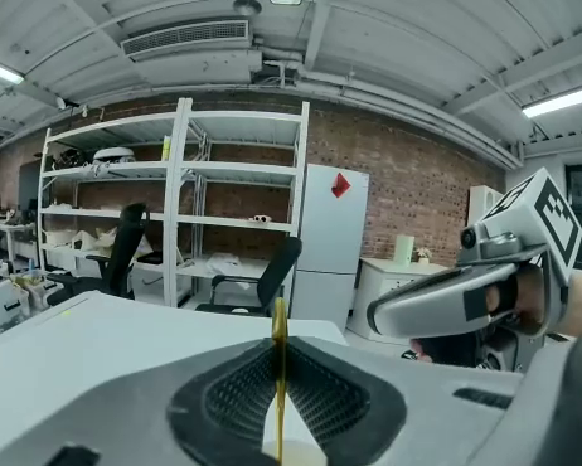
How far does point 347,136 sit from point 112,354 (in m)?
2.566

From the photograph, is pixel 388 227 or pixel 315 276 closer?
pixel 315 276

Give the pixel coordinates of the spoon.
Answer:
(280, 428)

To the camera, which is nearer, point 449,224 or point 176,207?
point 176,207

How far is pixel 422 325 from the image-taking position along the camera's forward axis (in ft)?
0.335

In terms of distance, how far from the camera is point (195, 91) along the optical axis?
1902 millimetres

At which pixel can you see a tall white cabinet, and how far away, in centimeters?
(333, 241), 156.0 centimeters

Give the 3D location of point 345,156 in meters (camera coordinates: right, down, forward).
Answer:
(0.648, -0.898, 2.154)

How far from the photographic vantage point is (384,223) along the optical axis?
7.475 ft

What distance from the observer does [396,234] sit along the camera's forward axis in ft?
7.575

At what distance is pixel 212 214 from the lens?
6.602 ft

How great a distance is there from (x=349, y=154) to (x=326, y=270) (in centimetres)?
142.5

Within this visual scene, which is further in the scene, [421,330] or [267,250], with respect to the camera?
[267,250]

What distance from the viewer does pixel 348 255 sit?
158.7cm

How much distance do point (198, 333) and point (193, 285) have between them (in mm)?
1817

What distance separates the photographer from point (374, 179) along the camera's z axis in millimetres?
2215

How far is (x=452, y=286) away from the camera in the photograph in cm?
10.1

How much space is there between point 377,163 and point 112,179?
333.7cm

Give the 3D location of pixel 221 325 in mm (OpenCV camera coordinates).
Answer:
(-184, 247, 454)
